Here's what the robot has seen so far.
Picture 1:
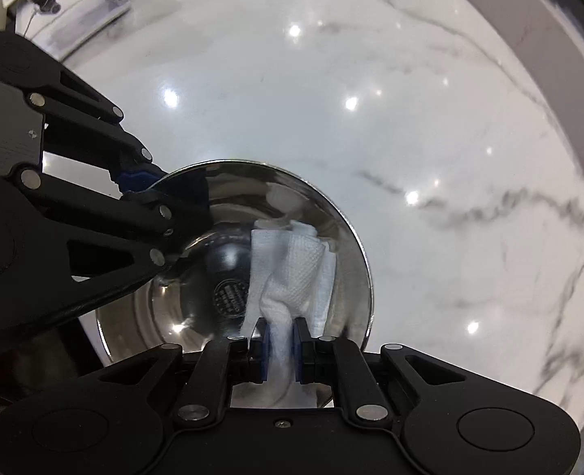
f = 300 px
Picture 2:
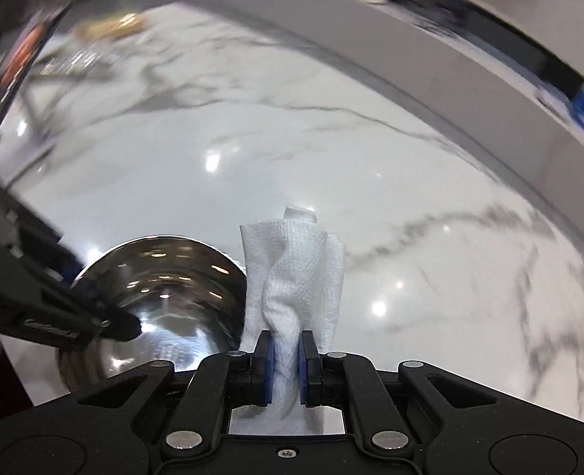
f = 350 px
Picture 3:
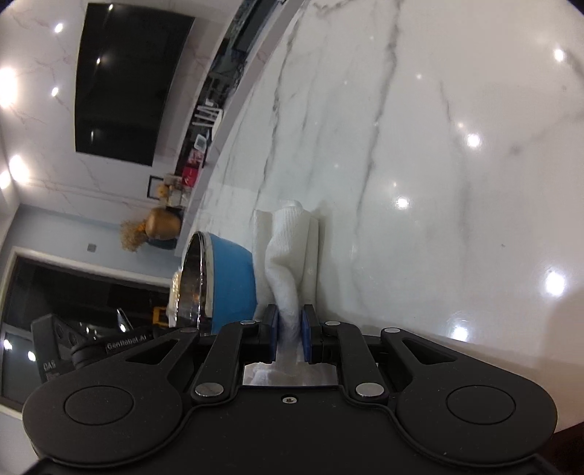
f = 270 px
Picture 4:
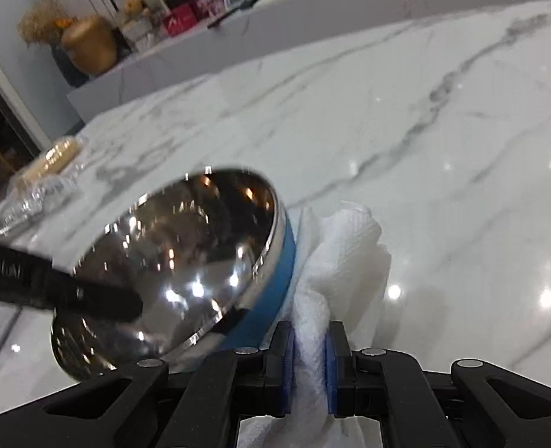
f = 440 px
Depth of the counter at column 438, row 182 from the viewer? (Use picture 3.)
about 131 mm
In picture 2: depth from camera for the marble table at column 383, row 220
about 385 mm
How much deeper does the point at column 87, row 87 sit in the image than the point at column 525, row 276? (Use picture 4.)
about 2075 mm
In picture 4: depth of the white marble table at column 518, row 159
about 232 mm
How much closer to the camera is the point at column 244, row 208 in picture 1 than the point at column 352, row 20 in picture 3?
76 mm
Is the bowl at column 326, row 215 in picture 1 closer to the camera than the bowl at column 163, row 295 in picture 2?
yes
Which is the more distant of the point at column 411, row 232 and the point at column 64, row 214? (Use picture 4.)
the point at column 64, row 214
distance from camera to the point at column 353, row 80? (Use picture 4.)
about 411 mm
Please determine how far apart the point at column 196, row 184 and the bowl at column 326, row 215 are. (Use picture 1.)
about 62 mm
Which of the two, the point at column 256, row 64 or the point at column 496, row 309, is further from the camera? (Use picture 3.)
the point at column 256, row 64
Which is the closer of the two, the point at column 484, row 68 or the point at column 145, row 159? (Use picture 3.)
the point at column 484, row 68
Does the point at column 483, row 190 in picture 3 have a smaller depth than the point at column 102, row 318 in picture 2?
yes
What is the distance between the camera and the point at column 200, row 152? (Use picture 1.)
about 205 mm
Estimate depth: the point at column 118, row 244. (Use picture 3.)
about 2490 mm
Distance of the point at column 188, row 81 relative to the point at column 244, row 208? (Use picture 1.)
about 140 mm
